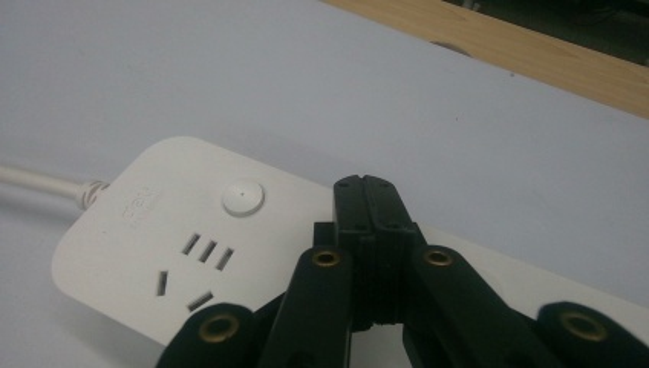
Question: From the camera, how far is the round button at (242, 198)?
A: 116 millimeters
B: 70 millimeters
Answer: A: 116 millimeters

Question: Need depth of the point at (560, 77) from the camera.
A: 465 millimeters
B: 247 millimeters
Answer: B: 247 millimeters

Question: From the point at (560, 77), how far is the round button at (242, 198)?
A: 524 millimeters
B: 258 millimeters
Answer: B: 258 millimeters

